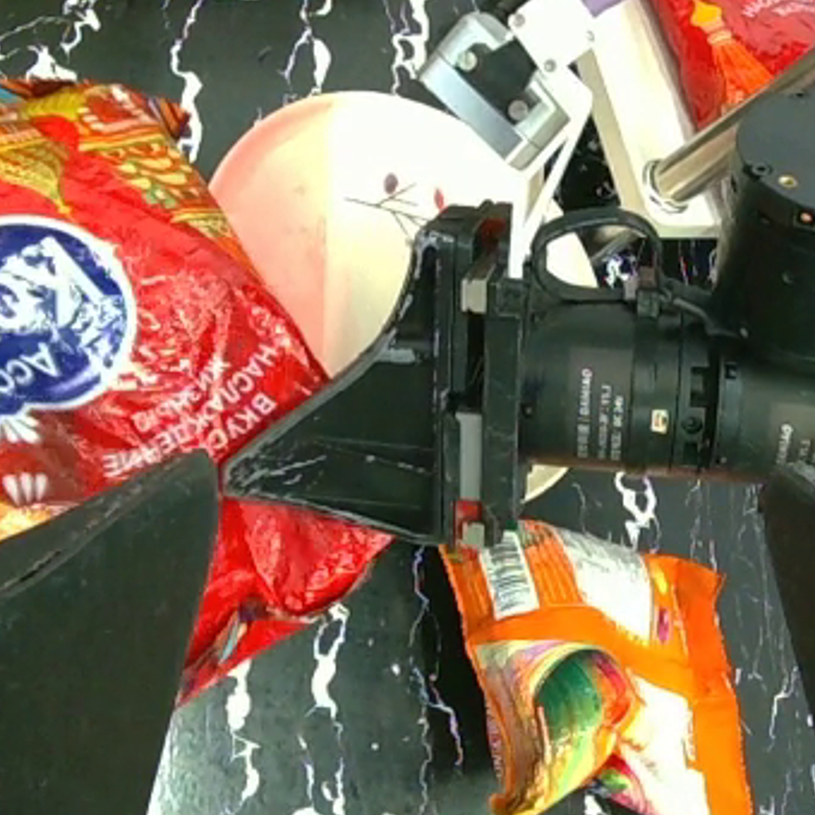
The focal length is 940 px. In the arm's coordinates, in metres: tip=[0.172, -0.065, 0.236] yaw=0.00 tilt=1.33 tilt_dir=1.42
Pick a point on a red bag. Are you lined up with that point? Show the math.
Red bag: pixel (3, 305)
Spot straight below the gripper: (150, 636)
Offset right in the image: about -0.071 m
Offset up in the image: about 0.084 m
Image right, in the arm's axes = (cos(yaw), sin(yaw)) = (cos(0.00), sin(0.00)) = (1.000, 0.000)
Image up, in the arm's axes = (-sin(yaw), cos(yaw)) = (0.000, 1.000)
Move = offset right * image right + offset up * image up = -0.071 * (1.000, 0.000) + 0.084 * (0.000, 1.000) = (-0.071, 0.084) m
Goal = tip + move = (0.172, -0.065) + (-0.071, 0.084) = (0.101, 0.019) m
Distance to move = sqrt((-0.071)^2 + 0.084^2) = 0.110 m
Lined up (within 0.02 m)? 0.110 >= 0.02, so no
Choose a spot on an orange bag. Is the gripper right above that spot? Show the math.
Orange bag: pixel (593, 638)
Spot straight below the gripper: (150, 636)
Offset right in the image: about 0.155 m
Offset up in the image: about 0.006 m
Image right, in the arm's axes = (cos(yaw), sin(yaw)) = (cos(0.00), sin(0.00)) = (1.000, 0.000)
Image up, in the arm's axes = (-sin(yaw), cos(yaw)) = (0.000, 1.000)
Move = offset right * image right + offset up * image up = 0.155 * (1.000, 0.000) + 0.006 * (0.000, 1.000) = (0.155, 0.006) m
Goal = tip + move = (0.172, -0.065) + (0.155, 0.006) = (0.327, -0.059) m
Distance to move = sqrt(0.155^2 + 0.006^2) = 0.155 m
Lined up (within 0.02 m)? 0.155 >= 0.02, so no
